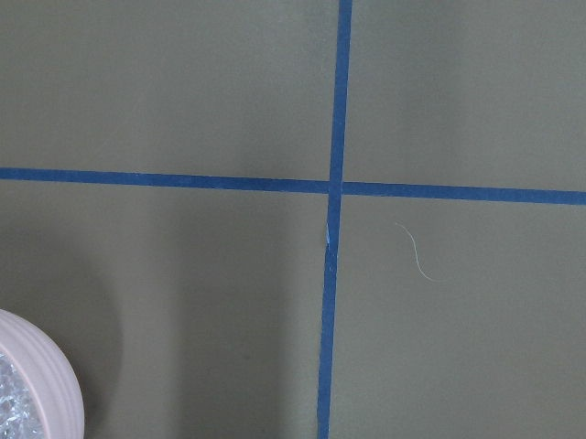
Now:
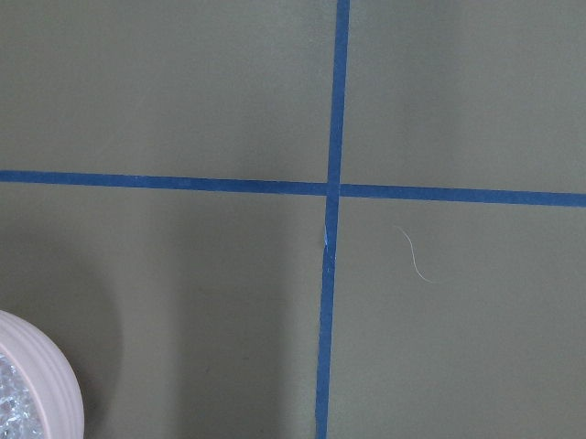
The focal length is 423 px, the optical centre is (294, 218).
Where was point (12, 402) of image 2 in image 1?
[12, 402]
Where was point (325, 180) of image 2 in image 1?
[327, 178]
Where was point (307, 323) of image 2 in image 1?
[308, 322]
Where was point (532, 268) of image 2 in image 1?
[536, 267]
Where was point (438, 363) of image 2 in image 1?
[441, 363]
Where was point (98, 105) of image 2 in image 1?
[98, 102]
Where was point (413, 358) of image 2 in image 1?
[416, 357]
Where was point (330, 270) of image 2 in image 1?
[333, 269]
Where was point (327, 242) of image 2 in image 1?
[329, 241]
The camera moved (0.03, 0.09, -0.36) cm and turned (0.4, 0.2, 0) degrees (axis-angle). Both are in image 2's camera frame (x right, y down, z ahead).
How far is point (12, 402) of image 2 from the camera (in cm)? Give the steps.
In image 1: (12, 402)
Lens distortion: small
With the camera's turn undone = (12, 402) rotated by (-0.4, -0.2, 0) degrees = (9, 406)
Parallax in y = 406 − 402 = 4 px, too small to triangulate
Depth ≈ 30.0 cm
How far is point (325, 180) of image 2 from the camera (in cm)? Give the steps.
In image 1: (327, 178)
Lens distortion: small
With the camera's turn undone = (327, 178) rotated by (-0.4, -0.2, 0) degrees = (325, 181)
Parallax in y = 181 − 180 = 1 px, too small to triangulate
Depth ≈ 33.7 cm
